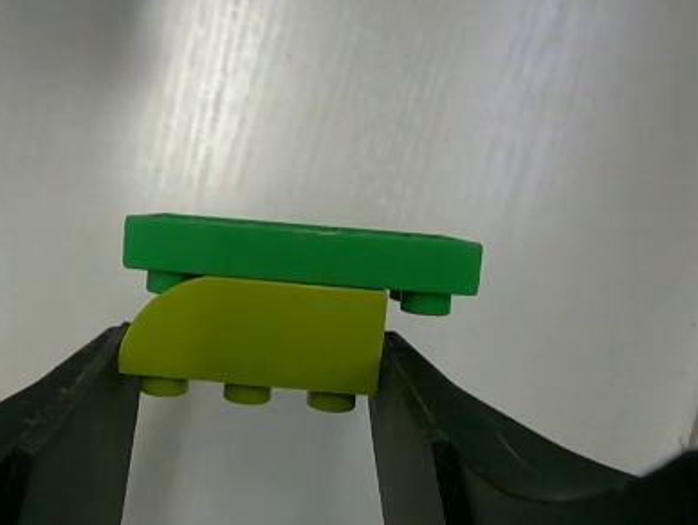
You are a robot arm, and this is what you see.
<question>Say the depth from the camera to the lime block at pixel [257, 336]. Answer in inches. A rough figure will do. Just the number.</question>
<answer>5</answer>
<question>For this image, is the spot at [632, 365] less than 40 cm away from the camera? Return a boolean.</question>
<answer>true</answer>
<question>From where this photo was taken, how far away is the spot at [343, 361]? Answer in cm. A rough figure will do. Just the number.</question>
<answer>13</answer>
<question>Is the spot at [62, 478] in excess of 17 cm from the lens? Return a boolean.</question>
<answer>false</answer>
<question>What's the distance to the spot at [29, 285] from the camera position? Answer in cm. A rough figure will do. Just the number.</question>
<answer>23</answer>
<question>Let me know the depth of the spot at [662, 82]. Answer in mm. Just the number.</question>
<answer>258</answer>
